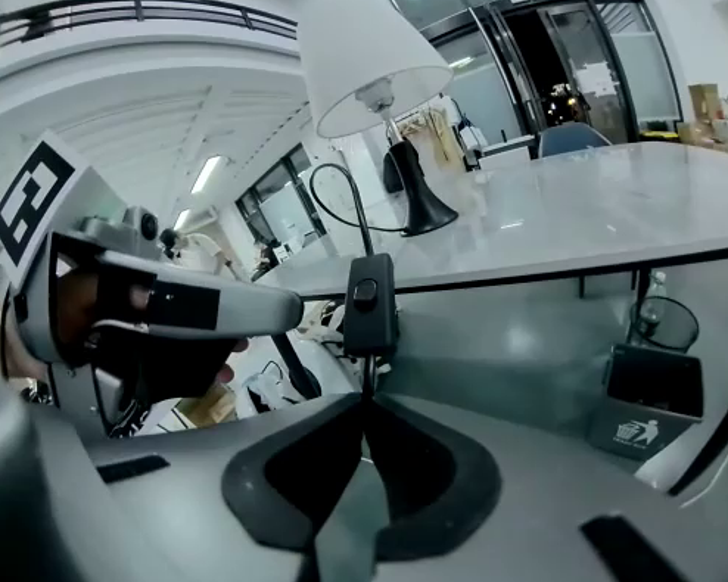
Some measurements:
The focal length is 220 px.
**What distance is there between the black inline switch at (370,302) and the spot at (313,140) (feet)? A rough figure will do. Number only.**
14

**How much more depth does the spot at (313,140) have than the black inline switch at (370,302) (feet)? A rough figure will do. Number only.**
11

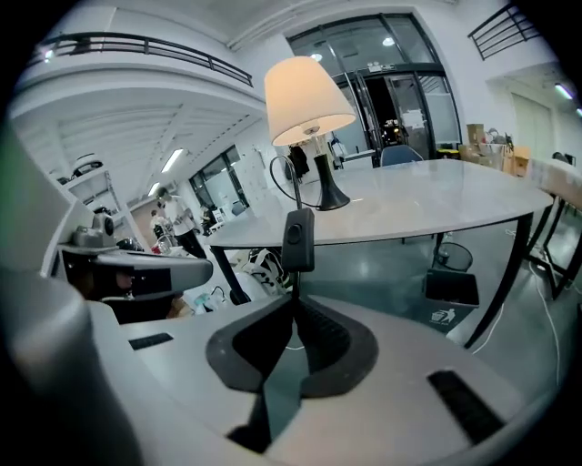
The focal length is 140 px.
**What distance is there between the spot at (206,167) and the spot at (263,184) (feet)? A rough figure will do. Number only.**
9

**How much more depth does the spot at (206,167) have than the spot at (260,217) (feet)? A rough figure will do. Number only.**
12

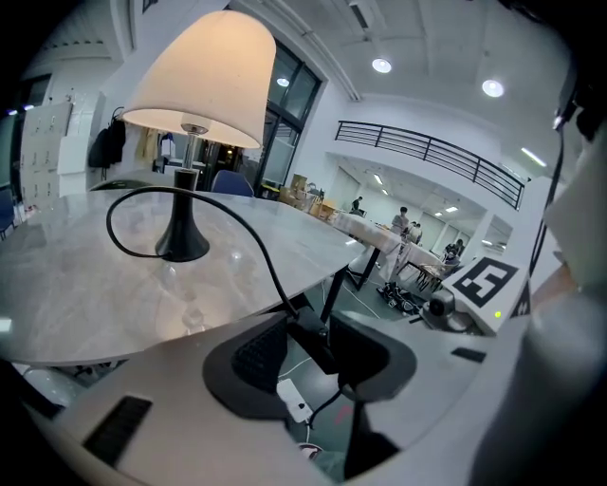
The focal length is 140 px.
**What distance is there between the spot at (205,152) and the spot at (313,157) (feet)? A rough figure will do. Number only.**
10

